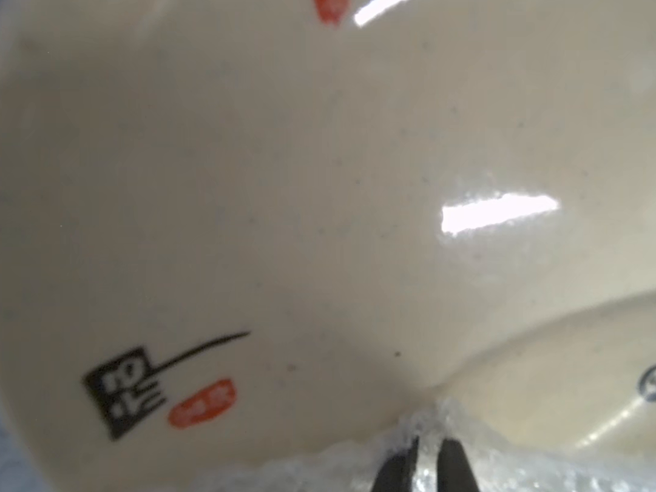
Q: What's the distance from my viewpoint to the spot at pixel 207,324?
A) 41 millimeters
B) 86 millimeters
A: B)
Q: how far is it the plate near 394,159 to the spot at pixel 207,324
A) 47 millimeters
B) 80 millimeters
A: A)
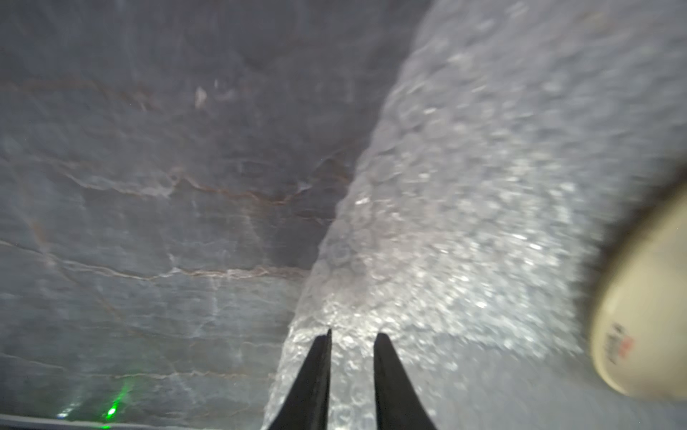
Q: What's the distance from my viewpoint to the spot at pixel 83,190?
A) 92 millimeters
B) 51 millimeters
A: A)
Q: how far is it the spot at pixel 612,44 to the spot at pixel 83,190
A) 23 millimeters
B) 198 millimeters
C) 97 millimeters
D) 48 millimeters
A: B)
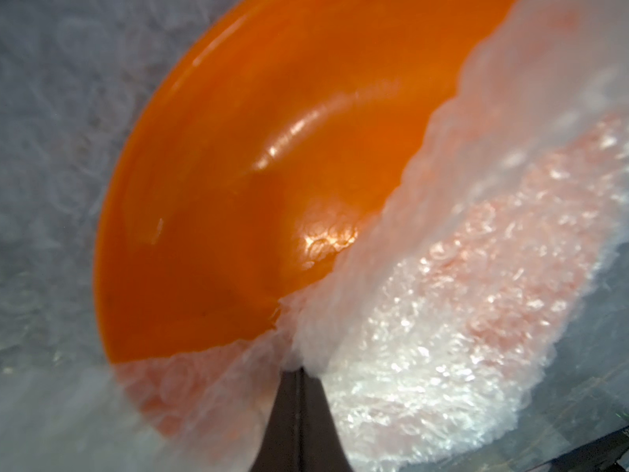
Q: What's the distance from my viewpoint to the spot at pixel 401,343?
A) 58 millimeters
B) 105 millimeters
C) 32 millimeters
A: B)
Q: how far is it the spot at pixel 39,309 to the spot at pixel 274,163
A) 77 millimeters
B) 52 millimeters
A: A)
